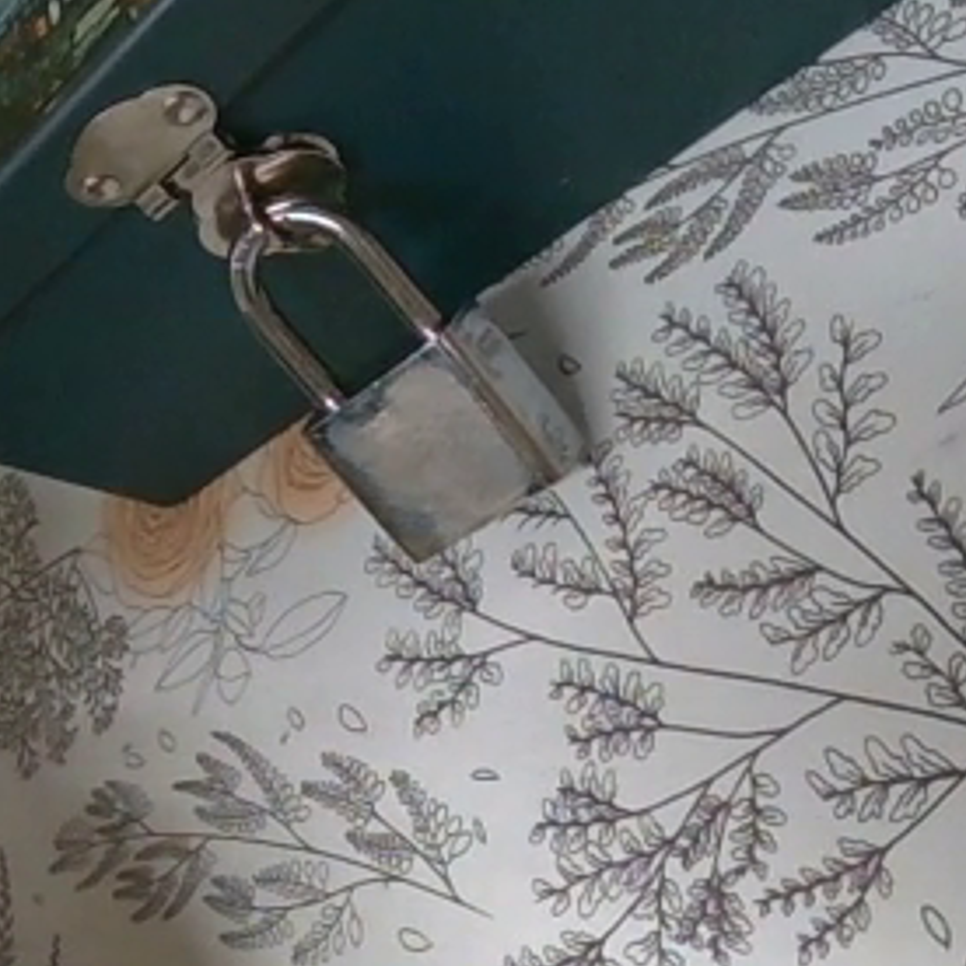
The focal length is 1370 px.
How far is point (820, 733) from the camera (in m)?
0.165
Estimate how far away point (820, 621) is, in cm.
16.6
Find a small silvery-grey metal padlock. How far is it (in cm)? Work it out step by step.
Location: (456, 435)
Opposite edges: (260, 207), (508, 510)
Apparent size = √((508 − 260)² + (510 − 207)²) = 392 px
True size ≈ 5.1 cm
Depth = focal length × true size / apparent size = 1370 × 5.1 / 392 = 17.8 cm
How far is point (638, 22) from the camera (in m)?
0.164
